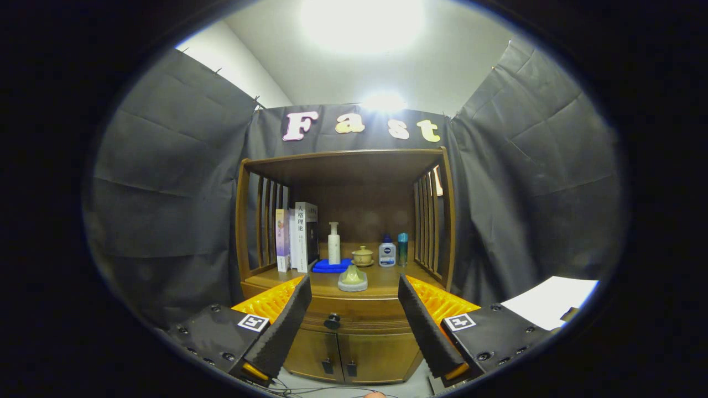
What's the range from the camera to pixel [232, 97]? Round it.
It's roughly 93 cm from the lens.
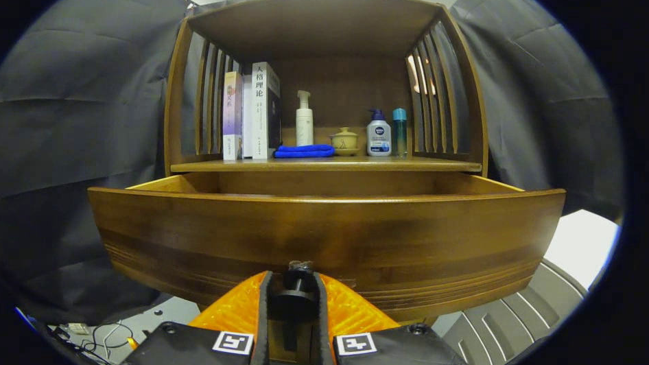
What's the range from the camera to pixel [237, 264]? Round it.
It's roughly 16 cm from the lens.
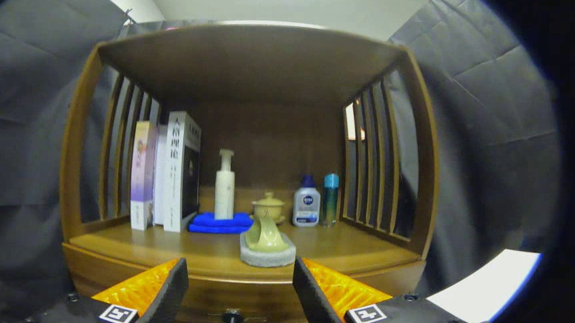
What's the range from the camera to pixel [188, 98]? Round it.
It's roughly 54 cm from the lens.
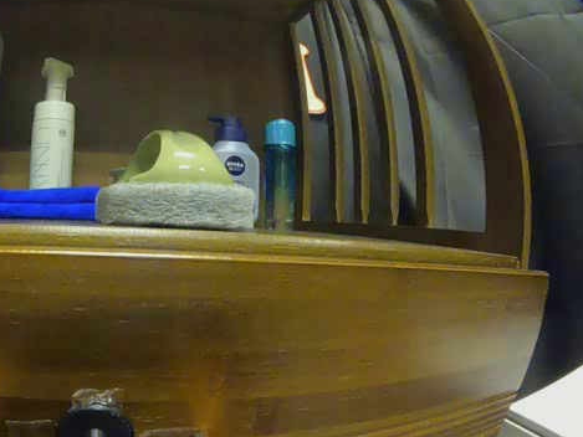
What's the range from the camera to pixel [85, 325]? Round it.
It's roughly 12 cm from the lens.
